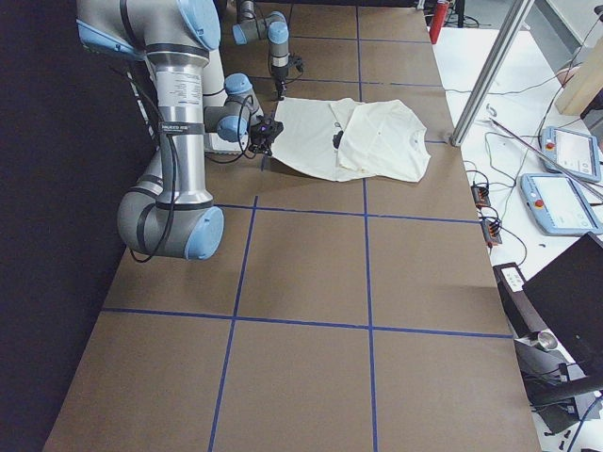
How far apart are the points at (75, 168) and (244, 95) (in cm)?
49.8
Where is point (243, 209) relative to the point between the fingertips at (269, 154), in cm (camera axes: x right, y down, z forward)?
-9.2, 20.2, -3.1
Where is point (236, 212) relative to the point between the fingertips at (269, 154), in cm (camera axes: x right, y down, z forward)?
-11.7, 21.2, -4.0
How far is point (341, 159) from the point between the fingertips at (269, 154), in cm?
28.9
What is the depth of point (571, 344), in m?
0.907
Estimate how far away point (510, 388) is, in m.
0.911
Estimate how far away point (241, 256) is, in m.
1.134
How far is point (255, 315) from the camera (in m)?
1.025
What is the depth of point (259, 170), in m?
1.353
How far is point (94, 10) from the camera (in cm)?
62.4
